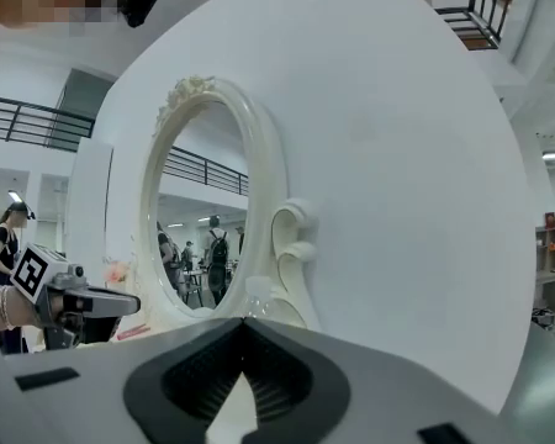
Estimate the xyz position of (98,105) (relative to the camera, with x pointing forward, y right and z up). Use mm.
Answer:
(2080, -3089, 2163)

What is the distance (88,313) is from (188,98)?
1.787ft

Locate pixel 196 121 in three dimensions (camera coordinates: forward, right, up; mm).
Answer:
(471, -226, 296)

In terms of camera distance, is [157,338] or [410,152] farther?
[410,152]

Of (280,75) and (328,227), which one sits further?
(280,75)

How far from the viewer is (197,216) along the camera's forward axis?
0.46 m

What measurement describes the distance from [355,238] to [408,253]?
0.07m

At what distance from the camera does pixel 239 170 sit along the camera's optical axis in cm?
37.7

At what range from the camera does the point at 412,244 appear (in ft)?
0.74

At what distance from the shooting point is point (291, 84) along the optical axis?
32.1cm

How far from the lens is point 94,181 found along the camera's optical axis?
0.92m

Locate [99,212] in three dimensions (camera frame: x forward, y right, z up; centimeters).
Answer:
(94.3, -122.4, 7.6)

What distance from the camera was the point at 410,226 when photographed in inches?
9.08

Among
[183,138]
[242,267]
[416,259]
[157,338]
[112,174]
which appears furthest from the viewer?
[112,174]

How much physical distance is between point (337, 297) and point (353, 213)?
12.6 cm

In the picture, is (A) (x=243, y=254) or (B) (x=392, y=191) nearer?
(B) (x=392, y=191)

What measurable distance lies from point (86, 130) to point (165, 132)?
10.105ft

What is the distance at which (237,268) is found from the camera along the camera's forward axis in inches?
11.91

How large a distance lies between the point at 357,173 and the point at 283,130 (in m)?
0.15

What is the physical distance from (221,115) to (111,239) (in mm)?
1056

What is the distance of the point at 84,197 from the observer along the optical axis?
0.85m

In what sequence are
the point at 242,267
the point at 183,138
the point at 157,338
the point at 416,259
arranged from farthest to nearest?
1. the point at 183,138
2. the point at 242,267
3. the point at 416,259
4. the point at 157,338

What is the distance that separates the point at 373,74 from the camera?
25.8 centimetres
